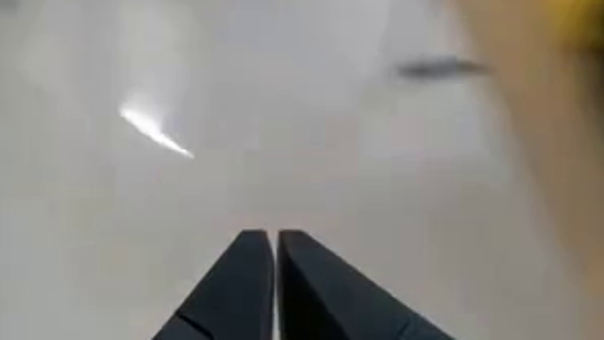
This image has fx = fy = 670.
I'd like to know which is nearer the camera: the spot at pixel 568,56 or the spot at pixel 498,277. spot at pixel 568,56
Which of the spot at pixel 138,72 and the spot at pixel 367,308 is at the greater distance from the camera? spot at pixel 138,72
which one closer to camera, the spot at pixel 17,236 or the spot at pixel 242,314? spot at pixel 242,314
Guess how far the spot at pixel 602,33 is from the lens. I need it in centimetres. 39.1
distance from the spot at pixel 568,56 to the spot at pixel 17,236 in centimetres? 43.2
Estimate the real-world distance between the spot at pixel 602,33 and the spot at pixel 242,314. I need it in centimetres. 37.2
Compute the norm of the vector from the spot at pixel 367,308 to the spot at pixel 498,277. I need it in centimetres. 46.4
